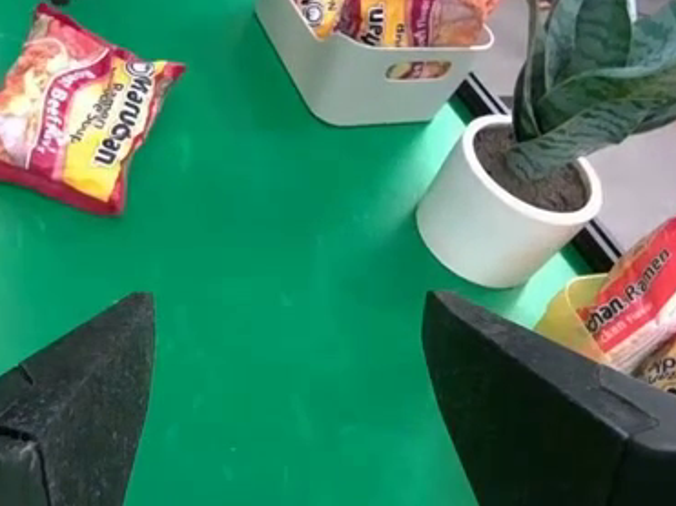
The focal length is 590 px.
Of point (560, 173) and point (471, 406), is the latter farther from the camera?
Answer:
No.
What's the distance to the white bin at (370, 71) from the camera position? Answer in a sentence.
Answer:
From where the picture was taken, the white bin at (370, 71) is about 43.0 centimeters away.
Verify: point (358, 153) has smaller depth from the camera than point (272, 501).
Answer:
No.
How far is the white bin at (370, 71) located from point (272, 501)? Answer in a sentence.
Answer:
Going straight from the white bin at (370, 71) to point (272, 501) covers 29.1 centimeters.
